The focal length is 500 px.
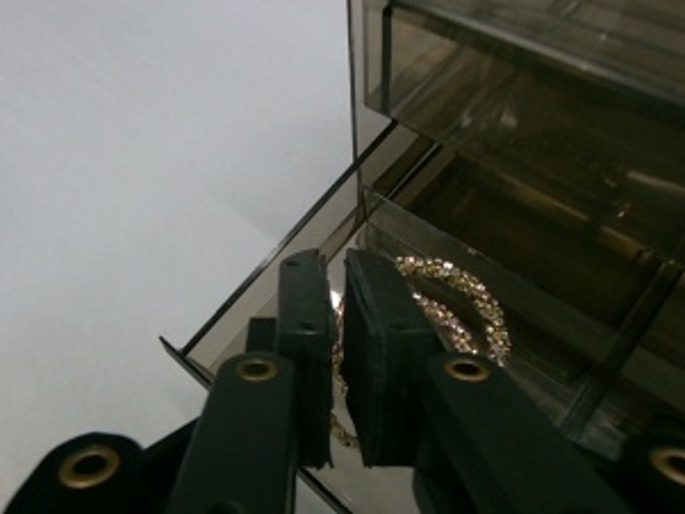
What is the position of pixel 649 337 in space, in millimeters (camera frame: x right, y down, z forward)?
(95, 25, 165)

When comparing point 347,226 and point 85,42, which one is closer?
point 347,226

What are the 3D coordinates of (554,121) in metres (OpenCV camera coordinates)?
(0.038, -0.025, 0.094)

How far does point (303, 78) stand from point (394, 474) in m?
0.18

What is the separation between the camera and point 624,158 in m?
0.09

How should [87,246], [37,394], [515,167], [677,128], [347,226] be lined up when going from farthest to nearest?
[87,246], [37,394], [347,226], [515,167], [677,128]

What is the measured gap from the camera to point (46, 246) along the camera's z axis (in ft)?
0.66

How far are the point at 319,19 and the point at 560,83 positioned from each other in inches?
8.48

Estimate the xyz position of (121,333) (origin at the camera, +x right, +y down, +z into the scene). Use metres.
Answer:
(-0.083, 0.029, 0.178)

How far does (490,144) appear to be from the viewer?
0.11m

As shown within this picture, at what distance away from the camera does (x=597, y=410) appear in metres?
0.15

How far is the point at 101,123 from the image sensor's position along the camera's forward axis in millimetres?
239

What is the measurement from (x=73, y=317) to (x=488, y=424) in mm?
172

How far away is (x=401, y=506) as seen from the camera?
0.14 metres

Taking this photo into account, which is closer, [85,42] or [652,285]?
[652,285]

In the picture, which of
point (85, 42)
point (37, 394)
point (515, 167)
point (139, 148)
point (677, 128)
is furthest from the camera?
point (85, 42)

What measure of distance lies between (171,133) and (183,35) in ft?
0.26

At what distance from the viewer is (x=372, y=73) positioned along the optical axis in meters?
0.12

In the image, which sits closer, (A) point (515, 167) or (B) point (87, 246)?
(A) point (515, 167)

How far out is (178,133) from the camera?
0.760 feet

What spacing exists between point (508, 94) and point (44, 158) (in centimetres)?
22.2

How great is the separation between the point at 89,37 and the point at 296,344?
289 mm

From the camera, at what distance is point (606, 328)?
167 mm
